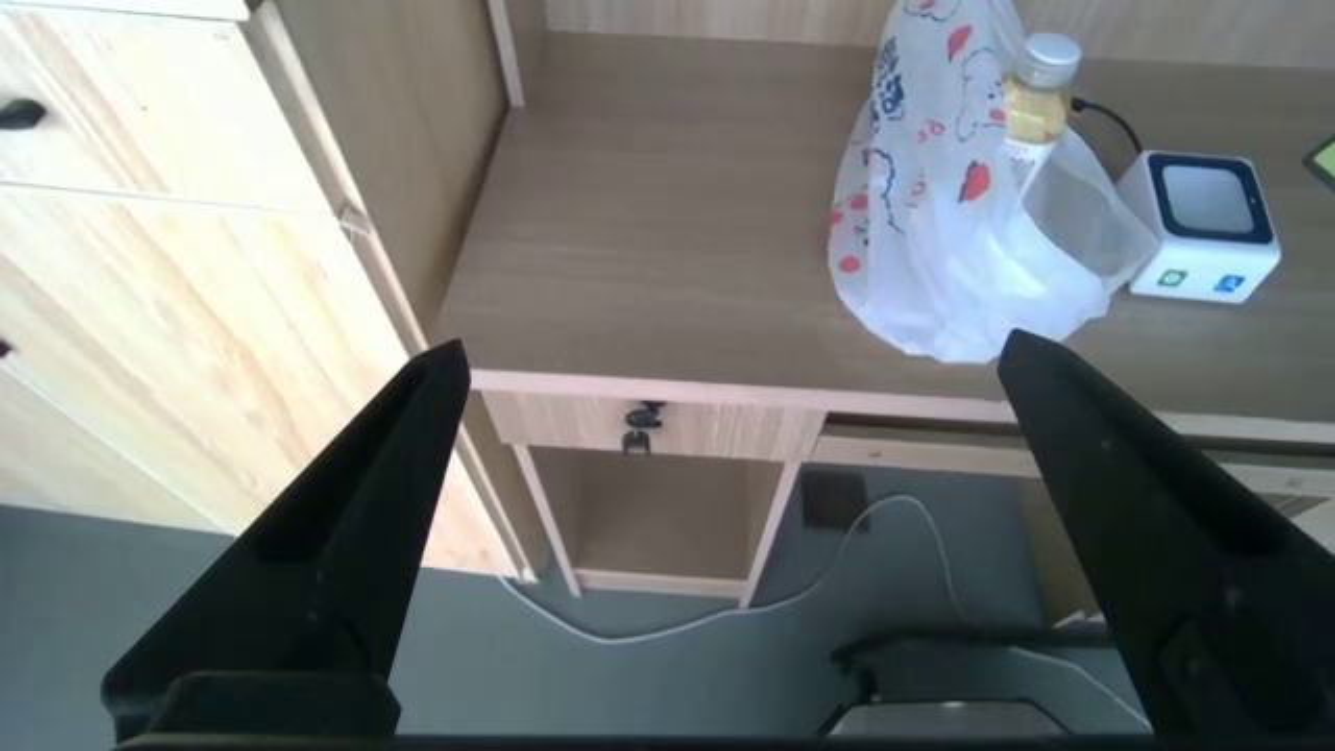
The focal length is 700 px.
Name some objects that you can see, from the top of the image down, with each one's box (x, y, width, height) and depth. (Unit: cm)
1. white plastic bag: [828, 0, 328, 363]; 49.4 cm
2. wooden drawer cabinet: [0, 10, 330, 203]; 40.5 cm
3. plastic bottle: [1005, 33, 76, 161]; 47.8 cm
4. wooden drawer cabinet: [484, 392, 340, 69]; 60.7 cm

